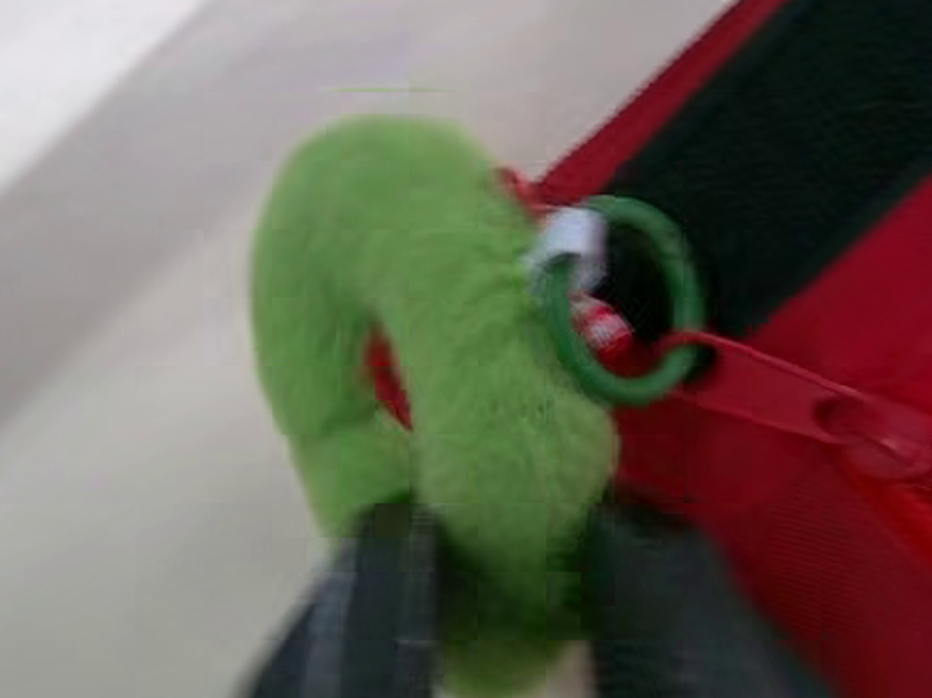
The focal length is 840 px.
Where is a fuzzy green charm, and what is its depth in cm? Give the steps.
Position in the image: (393, 232)
Edges: (326, 131), (544, 673)
Size in the image = sqrt((544 - 326)**2 + (673 - 131)**2) = 584 px
Actual size ~ 6.9 cm
Depth = focal length * actual size / size in the image = 840 * 6.9 / 584 = 9.9 cm
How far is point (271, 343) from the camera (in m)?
0.111
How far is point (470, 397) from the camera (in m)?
0.085
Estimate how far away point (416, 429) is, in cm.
9.2
